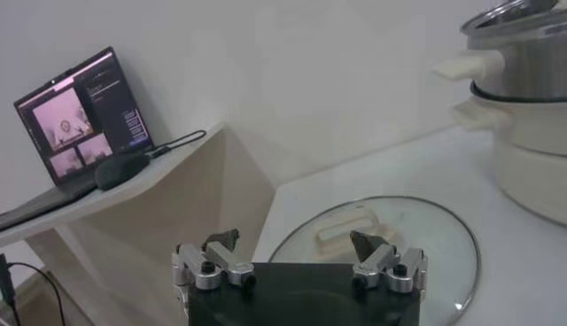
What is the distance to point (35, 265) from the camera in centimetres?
100.9

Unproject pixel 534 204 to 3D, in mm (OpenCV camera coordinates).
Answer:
(274, 44, 317)

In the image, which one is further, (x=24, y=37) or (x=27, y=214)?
(x=24, y=37)

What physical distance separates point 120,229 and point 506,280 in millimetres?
960

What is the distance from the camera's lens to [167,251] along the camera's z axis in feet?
2.96

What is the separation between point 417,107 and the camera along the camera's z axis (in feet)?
2.03

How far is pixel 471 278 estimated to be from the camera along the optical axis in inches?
11.66

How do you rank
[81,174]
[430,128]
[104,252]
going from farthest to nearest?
1. [104,252]
2. [81,174]
3. [430,128]

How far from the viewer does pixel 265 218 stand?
799mm

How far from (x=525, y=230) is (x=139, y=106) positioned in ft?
2.56

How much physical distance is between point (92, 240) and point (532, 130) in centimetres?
112.8

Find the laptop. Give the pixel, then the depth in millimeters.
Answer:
[81, 120], 720 millimeters

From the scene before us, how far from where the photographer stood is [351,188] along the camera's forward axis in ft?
1.86

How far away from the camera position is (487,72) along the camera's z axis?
0.28 meters

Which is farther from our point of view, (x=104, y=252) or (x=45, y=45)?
(x=104, y=252)

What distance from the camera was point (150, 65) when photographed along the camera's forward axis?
68.0 centimetres

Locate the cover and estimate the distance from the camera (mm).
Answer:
(425,239), 370 mm

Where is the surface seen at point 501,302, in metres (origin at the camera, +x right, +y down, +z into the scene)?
(0.201, 0.128, 0.267)

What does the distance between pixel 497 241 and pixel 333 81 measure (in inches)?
16.69
